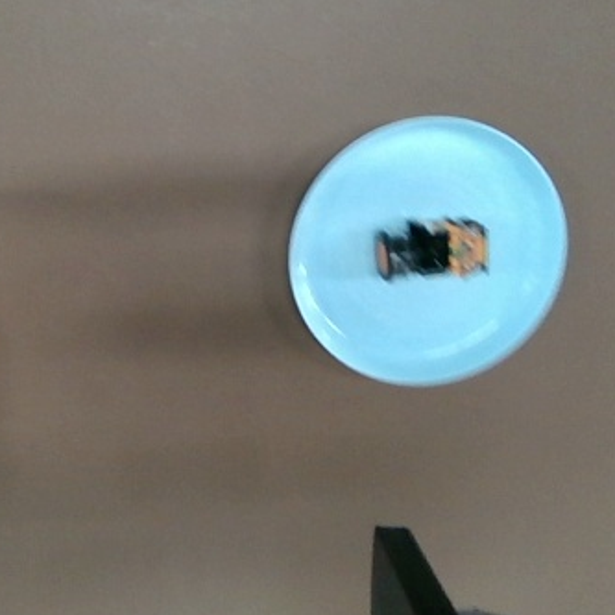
(1) Would you say the orange switch seen at x=433, y=246 is less than 15 centimetres from the gripper's fingertips?
Solution: Nope.
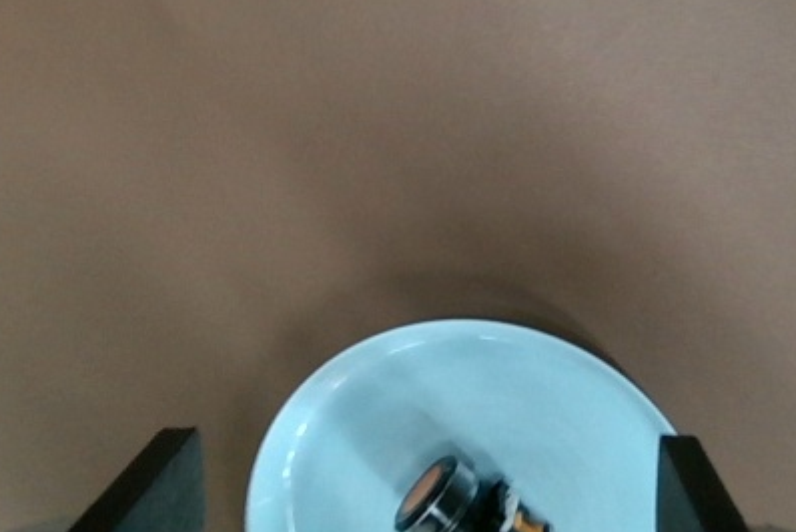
(2) Would you say the light blue plate seen at x=323, y=460 is less than 8.8 centimetres from the gripper's fingertips?
Solution: Nope.
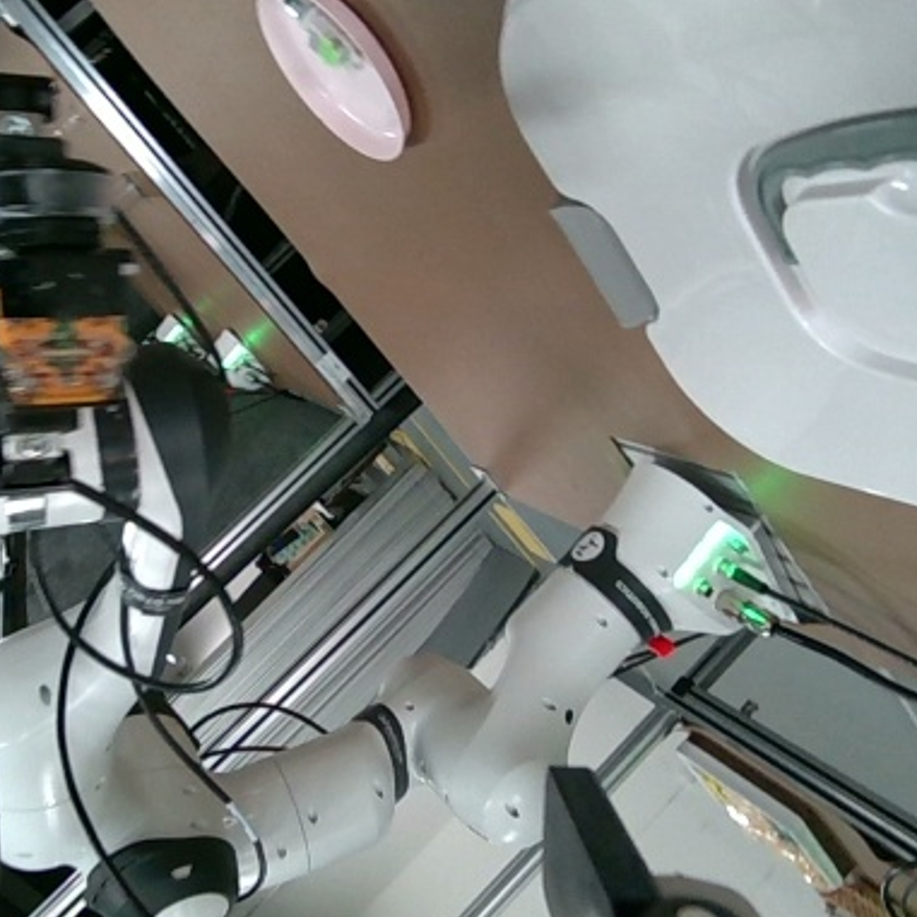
(3) Would you say the held switch seen at x=54, y=340 is less than 30 centimetres from the gripper's fingertips?
Solution: Yep.
